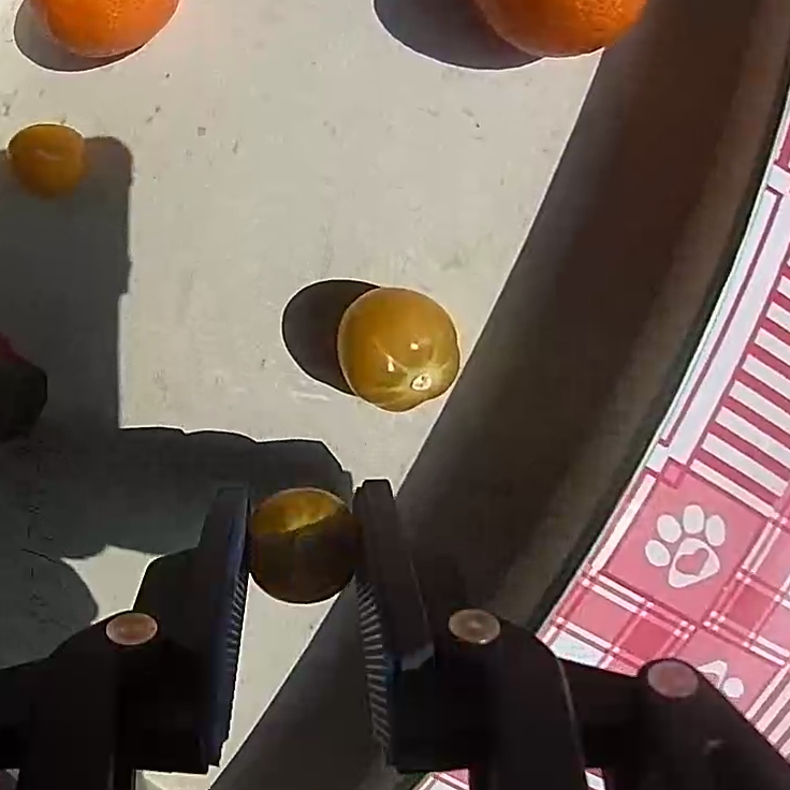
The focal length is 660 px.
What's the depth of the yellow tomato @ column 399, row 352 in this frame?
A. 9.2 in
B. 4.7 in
B. 4.7 in
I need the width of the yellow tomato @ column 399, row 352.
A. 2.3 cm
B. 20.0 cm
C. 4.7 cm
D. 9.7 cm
A. 2.3 cm
